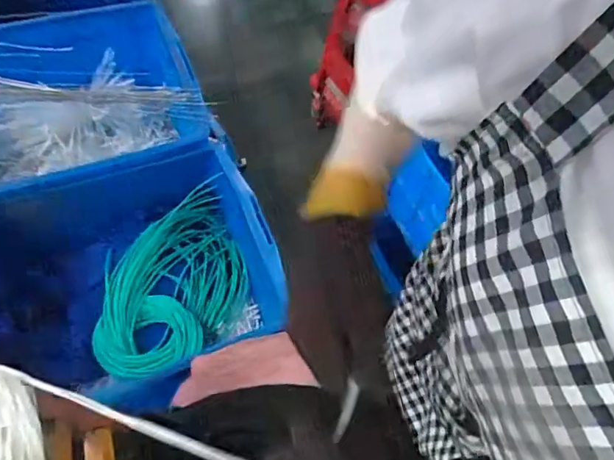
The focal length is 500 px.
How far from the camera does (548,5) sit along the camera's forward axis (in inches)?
8.77

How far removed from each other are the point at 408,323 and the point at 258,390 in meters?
0.25

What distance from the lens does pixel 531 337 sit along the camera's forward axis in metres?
0.26

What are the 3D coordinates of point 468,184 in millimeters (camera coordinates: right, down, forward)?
(100, -28, 313)

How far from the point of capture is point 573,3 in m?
0.22

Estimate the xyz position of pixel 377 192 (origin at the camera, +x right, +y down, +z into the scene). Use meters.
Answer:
(0.056, -0.030, 0.403)

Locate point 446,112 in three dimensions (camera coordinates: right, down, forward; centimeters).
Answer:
(7.9, -6.6, 28.5)

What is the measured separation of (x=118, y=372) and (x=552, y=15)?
32.39 inches

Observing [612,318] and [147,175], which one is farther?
[147,175]

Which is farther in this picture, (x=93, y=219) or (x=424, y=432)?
(x=93, y=219)

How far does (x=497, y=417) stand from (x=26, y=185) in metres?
0.83

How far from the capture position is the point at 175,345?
0.89 metres

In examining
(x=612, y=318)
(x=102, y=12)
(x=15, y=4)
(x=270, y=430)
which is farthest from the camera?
(x=15, y=4)

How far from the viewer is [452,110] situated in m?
0.28

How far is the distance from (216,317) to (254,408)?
279 mm

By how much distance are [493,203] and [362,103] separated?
0.501 ft

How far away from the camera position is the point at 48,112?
0.99m

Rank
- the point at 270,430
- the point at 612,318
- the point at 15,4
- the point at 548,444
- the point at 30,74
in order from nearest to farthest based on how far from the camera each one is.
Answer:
the point at 612,318 → the point at 548,444 → the point at 270,430 → the point at 30,74 → the point at 15,4

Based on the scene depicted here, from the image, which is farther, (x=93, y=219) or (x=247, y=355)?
(x=93, y=219)

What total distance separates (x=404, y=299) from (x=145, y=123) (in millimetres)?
763

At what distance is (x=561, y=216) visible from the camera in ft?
0.78

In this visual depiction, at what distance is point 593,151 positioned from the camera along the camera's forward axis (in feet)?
0.72

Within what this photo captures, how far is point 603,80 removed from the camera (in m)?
0.21
